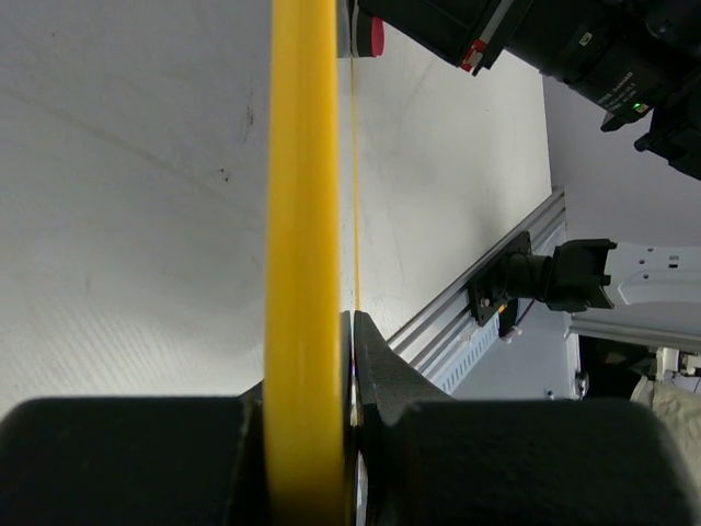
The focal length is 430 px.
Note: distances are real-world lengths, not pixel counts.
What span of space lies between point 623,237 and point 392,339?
0.609 meters

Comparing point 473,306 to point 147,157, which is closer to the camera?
point 147,157

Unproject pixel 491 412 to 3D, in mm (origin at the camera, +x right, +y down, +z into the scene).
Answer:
(11, 11, 33)

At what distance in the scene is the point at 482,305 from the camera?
582mm

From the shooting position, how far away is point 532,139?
2.306 ft

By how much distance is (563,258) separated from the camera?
56.8 centimetres

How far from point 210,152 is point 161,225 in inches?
2.34

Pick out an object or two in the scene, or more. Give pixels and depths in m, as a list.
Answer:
- table (460, 164): 0.526 m
- eraser (375, 35): 0.318 m

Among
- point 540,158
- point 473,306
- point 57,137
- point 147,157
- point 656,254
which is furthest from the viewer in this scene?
point 540,158

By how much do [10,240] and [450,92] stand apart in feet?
1.456

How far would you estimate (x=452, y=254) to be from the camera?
1.730ft

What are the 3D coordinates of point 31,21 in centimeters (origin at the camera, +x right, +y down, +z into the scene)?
(-16.1, -12.4, 21.3)

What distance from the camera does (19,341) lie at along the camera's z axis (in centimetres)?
21.8

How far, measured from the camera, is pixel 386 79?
409 mm

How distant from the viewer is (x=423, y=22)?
29.6 cm

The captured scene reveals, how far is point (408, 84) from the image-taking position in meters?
0.434

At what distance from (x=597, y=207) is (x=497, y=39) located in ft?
2.136

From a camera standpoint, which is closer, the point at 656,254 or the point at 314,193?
the point at 314,193
